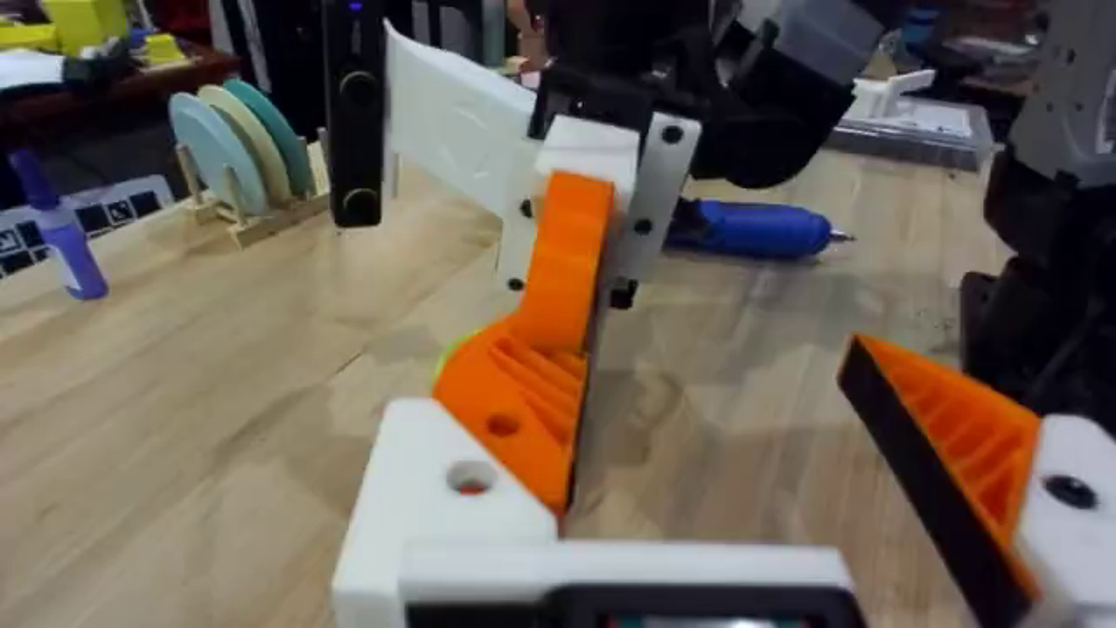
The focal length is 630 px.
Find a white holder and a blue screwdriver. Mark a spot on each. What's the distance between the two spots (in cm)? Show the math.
White holder: at (255, 225), depth ≈ 57.0 cm
Blue screwdriver: at (750, 227), depth ≈ 54.6 cm
Offset across the image ≈ 43.7 cm
Depth offset = 57.0 - 54.6 = 2.4 cm
Total distance = √(offset across the image² + depth offset²) = √(43.7² + 2.4²) = 43.8 cm
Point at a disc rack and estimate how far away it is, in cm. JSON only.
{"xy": [244, 149], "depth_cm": 53.2}
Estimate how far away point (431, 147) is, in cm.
30.0
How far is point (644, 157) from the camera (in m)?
0.234
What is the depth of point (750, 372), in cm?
44.7
